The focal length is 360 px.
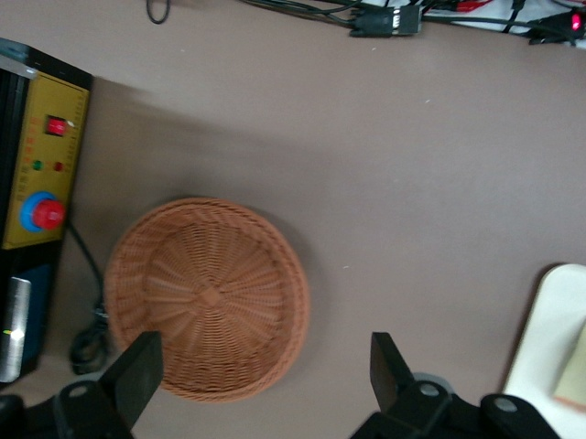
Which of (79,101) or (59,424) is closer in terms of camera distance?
(59,424)

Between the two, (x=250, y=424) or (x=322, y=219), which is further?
(x=250, y=424)

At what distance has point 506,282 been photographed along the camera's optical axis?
0.492 metres

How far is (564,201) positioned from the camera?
18.59 inches

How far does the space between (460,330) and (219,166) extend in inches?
16.60

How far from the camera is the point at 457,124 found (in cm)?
47.9

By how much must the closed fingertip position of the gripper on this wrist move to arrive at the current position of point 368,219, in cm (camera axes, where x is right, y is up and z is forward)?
(11.6, 6.0, 34.2)

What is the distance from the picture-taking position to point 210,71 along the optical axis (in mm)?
511

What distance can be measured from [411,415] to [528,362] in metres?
0.523

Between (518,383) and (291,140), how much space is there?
473mm

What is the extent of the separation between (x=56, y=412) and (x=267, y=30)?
51.5 cm

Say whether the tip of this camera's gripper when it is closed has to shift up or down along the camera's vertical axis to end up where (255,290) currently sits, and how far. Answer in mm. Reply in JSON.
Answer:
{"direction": "down", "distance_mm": 44}

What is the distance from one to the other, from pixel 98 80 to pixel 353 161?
0.402m

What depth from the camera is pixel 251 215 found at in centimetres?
46.5

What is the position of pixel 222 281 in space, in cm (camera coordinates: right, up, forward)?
(-10.8, -8.4, 52.5)

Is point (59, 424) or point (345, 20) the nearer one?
point (59, 424)

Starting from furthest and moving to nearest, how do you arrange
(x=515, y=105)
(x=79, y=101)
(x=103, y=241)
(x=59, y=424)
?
(x=103, y=241)
(x=79, y=101)
(x=515, y=105)
(x=59, y=424)

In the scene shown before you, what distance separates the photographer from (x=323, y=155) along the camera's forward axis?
19.85 inches

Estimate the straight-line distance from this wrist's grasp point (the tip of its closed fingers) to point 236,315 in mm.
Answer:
382

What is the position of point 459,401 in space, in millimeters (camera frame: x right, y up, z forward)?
(49, -53, 106)

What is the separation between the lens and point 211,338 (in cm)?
53.8

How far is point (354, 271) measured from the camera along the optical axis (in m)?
0.515

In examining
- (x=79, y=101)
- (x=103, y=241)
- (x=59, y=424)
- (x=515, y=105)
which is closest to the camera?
(x=59, y=424)

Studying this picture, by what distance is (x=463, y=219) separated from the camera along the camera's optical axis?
490mm

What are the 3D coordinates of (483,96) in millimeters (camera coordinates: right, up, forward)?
(252, 171, 471)

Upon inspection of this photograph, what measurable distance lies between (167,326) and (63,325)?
18.8 centimetres

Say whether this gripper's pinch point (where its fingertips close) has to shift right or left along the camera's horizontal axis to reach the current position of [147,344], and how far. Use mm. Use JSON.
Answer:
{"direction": "left", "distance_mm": 44}
